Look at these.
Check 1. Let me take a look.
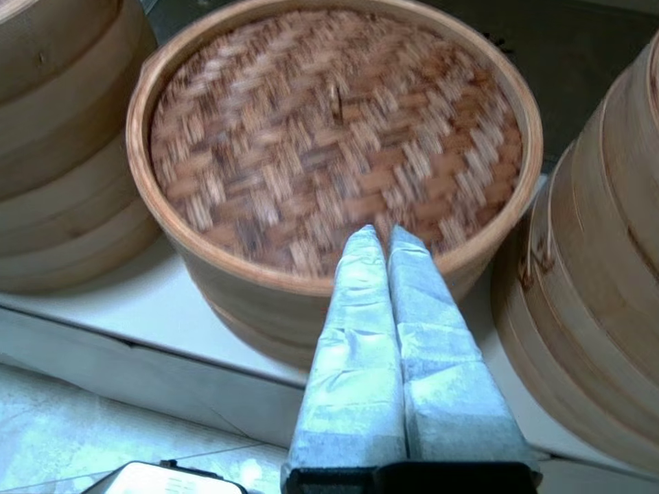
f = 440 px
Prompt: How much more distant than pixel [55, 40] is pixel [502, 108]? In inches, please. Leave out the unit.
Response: 1.6

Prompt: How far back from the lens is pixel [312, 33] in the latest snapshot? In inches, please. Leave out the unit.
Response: 13.1

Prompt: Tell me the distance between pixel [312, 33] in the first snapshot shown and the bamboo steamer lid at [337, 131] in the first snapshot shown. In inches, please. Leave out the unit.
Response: 4.1

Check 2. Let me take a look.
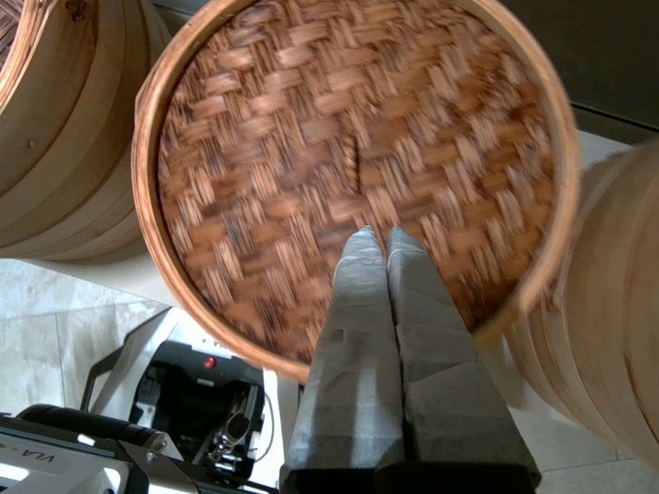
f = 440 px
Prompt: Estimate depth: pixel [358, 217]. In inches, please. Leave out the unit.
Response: 10.6

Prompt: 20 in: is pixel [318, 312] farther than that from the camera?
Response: No.

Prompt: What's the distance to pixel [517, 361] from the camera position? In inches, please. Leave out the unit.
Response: 16.8

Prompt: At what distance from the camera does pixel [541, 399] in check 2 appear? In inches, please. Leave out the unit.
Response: 16.9

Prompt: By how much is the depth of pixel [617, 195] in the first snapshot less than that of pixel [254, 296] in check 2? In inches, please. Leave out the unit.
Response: 1.8

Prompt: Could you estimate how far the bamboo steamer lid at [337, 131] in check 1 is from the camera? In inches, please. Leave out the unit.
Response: 11.1

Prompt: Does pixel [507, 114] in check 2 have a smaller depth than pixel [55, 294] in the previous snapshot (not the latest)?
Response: Yes.

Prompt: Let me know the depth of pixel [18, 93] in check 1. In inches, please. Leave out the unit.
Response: 10.4

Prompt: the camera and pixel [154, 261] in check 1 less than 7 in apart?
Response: No.

